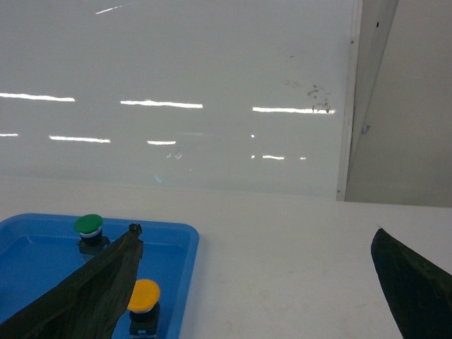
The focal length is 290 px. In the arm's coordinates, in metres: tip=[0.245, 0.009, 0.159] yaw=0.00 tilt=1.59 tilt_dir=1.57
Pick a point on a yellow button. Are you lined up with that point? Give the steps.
Yellow button: pixel (145, 296)
Where the gripper would land if it went straight down: below the picture
Error right in the picture ~ -0.097 m
Error up in the picture ~ 0.121 m
Picture right, in the arm's axes = (cos(yaw), sin(yaw)) = (cos(0.00), sin(0.00)) = (1.000, 0.000)
Picture up, in the arm's axes = (-sin(yaw), cos(yaw)) = (0.000, 1.000)
Move = error right * picture right + error up * picture up = -0.097 * (1.000, 0.000) + 0.121 * (0.000, 1.000) = (-0.097, 0.121) m
New position = tip + move = (0.245, 0.009) + (-0.097, 0.121) = (0.148, 0.130) m
Distance to move = sqrt((-0.097)**2 + 0.121**2) = 0.155 m
Lined up (within 0.02 m)? 0.155 >= 0.02, so no
